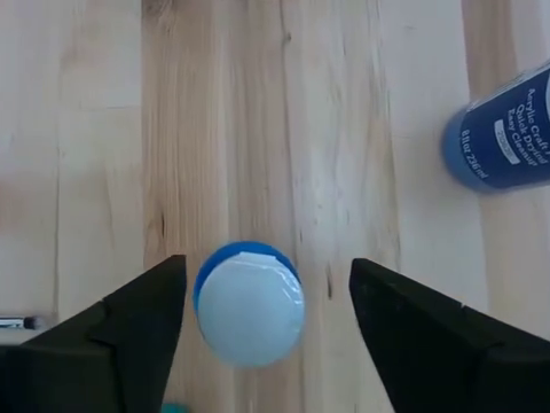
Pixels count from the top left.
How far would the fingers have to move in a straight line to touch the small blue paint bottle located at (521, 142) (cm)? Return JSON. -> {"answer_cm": 11.5}
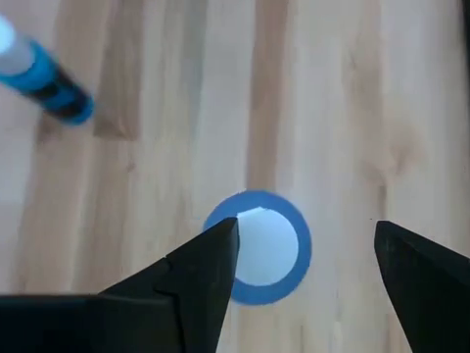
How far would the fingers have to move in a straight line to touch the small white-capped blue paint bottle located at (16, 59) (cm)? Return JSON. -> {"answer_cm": 19.7}
